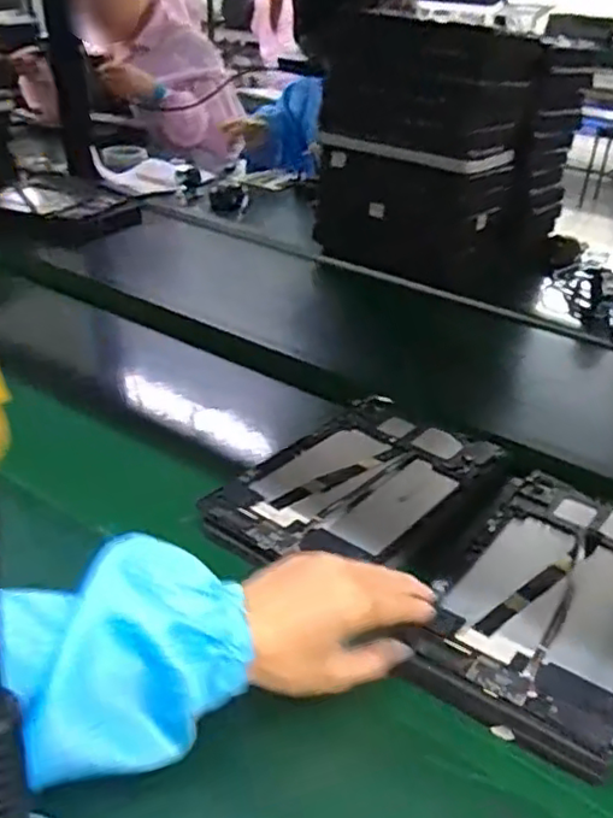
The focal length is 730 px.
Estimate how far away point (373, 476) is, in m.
0.604
